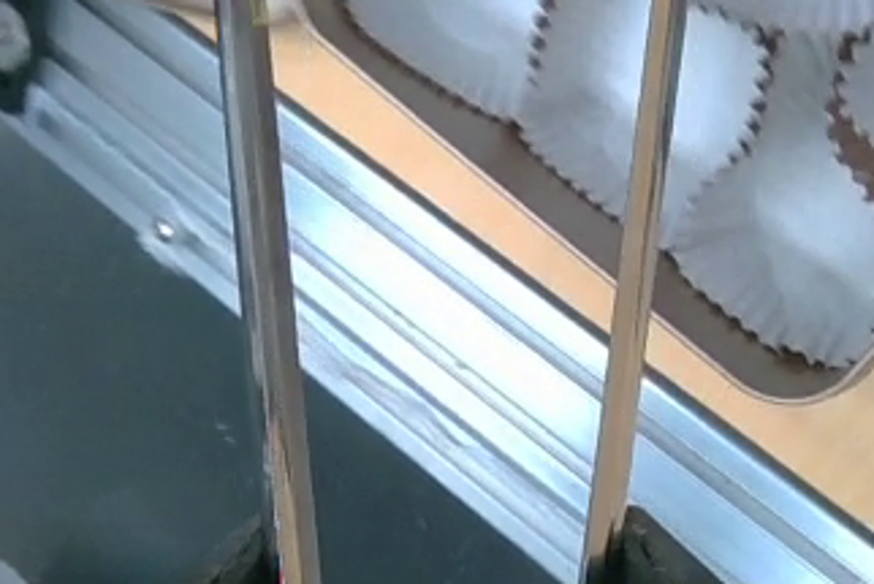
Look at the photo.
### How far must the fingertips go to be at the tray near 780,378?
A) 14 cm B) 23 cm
A)

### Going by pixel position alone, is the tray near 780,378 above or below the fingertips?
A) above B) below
A)

